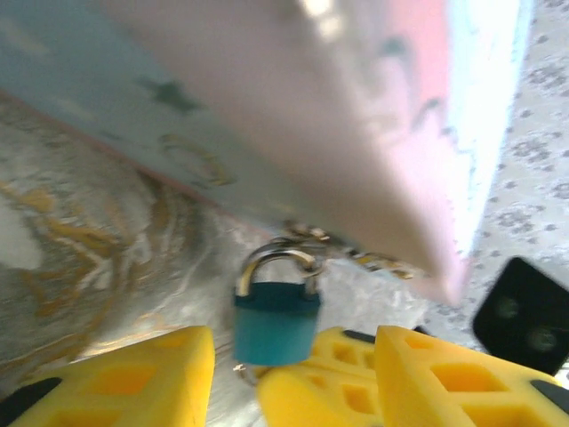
the surface at (205, 271) range from camera:
4.8 in
extra camera distance the surface at (524, 243) compared to the surface at (18, 234):
18.3 in
farther from lens, the surface at (367, 298) or the surface at (226, 405):
The surface at (367, 298)
range to the surface at (524, 380):
2.5 in
